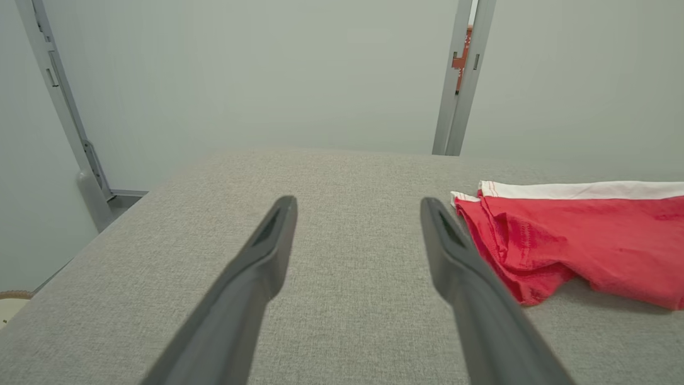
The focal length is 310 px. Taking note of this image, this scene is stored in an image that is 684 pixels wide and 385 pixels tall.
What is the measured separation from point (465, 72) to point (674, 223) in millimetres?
543

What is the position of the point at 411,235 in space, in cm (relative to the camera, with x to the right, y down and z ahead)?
(7.0, 4.3, 30.7)

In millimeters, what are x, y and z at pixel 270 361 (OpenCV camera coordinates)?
(-48, 114, 207)

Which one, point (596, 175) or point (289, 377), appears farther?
point (596, 175)

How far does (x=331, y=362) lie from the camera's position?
20.7 cm

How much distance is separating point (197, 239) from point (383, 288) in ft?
0.62

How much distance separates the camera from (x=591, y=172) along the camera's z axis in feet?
1.51

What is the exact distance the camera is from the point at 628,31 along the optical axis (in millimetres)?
639

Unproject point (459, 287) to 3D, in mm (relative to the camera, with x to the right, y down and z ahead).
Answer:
(29, 23, 75)

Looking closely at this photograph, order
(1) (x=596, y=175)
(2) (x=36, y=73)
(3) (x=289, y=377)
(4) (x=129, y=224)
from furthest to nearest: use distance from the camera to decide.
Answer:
1. (2) (x=36, y=73)
2. (1) (x=596, y=175)
3. (4) (x=129, y=224)
4. (3) (x=289, y=377)

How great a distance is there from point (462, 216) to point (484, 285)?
0.881 ft

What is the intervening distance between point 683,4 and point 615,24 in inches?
6.02

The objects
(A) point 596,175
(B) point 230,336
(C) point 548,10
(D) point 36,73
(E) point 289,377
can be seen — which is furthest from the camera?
(C) point 548,10

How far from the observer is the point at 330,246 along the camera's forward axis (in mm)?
295

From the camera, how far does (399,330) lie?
22.4 centimetres

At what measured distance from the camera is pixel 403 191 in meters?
0.38

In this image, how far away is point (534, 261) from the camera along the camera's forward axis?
245 mm

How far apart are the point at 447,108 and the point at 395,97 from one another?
133 millimetres

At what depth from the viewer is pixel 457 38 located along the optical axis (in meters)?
0.68

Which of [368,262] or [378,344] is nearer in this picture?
[378,344]

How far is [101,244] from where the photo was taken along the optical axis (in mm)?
319

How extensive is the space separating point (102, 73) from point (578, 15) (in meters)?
1.14
